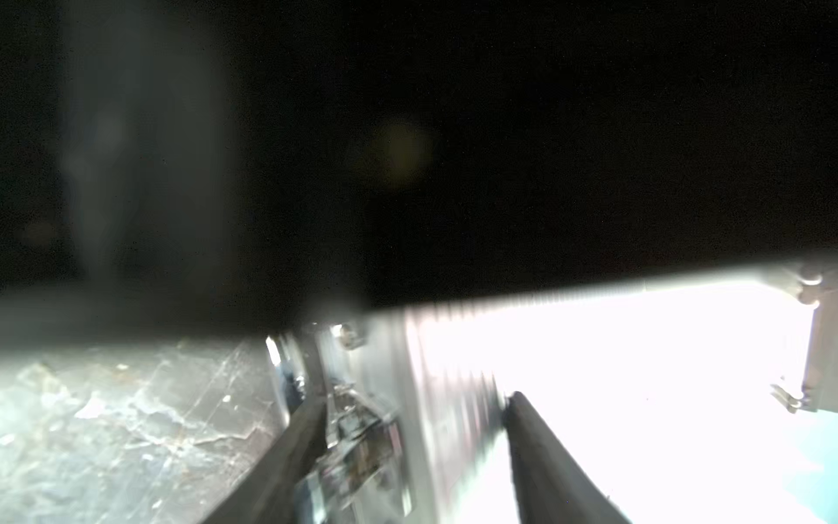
Query: Compute the lateral displacement of the metal latch near 358,436 from the center of the fingertips. Use a full sentence.
Result: Measured left/right from the fingertips, the metal latch near 358,436 sits 1.6 centimetres to the left.
